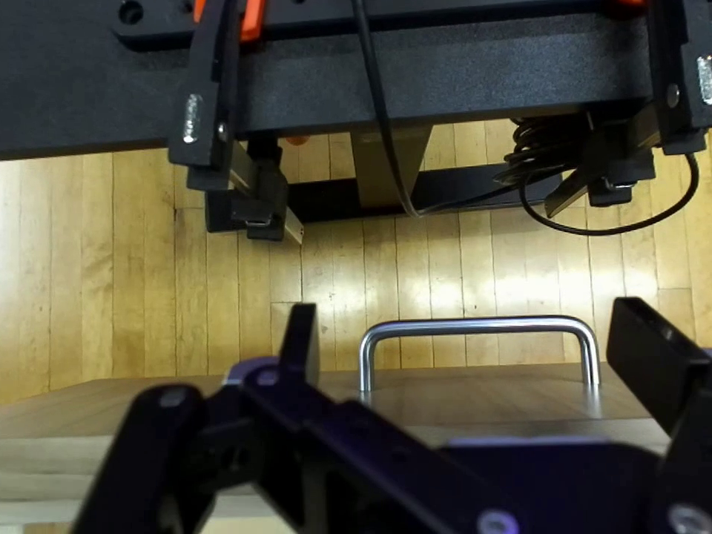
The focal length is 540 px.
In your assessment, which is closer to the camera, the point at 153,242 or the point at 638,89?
the point at 638,89

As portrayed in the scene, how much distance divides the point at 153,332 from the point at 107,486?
3.186ft

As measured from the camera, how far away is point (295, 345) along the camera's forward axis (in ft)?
0.427

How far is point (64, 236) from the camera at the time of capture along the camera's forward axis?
1012 mm

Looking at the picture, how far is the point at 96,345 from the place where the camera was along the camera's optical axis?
99.5 centimetres

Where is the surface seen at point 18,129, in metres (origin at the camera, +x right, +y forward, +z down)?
(-0.159, 0.257, -0.065)

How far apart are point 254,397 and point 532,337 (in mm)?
927

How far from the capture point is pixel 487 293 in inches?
38.42

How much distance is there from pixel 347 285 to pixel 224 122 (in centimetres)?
77.2

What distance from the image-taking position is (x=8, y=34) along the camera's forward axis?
25.9 centimetres

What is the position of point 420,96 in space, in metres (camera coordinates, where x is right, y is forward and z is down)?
(0.030, 0.250, -0.079)

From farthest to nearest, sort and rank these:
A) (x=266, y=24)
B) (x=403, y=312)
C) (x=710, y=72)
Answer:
(x=403, y=312), (x=266, y=24), (x=710, y=72)

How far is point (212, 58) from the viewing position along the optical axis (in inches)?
8.39

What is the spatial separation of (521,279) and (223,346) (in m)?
0.552

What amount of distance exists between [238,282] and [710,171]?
0.887m

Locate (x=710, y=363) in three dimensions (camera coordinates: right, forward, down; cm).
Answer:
(7.6, 11.6, 2.1)

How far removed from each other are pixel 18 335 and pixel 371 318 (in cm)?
64.8

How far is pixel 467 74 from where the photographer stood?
0.819 feet

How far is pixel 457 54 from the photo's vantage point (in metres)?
0.250

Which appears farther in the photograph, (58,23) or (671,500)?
(58,23)

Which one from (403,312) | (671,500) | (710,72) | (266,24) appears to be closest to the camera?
(671,500)

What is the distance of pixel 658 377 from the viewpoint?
13.5 centimetres

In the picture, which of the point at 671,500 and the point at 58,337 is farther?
the point at 58,337
